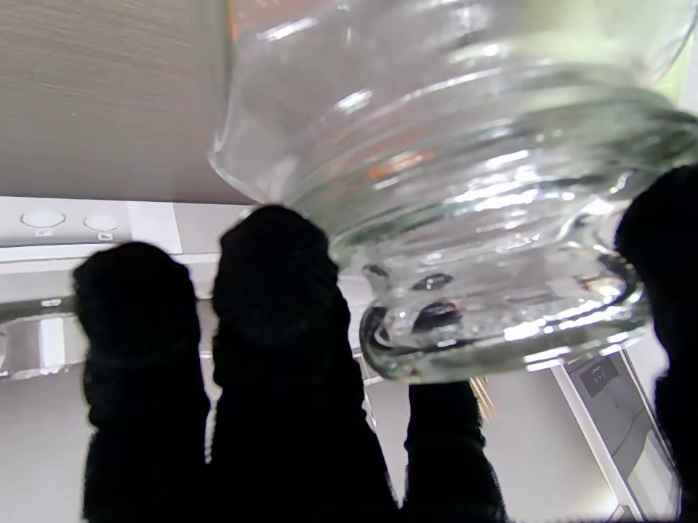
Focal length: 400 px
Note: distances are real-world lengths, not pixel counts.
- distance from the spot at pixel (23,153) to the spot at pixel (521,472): 24.5 inches.
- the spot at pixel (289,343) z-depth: 2.4 inches.
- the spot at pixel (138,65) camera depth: 8.2 inches.
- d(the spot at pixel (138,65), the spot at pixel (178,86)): 1.0 inches.
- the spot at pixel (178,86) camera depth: 9.1 inches.
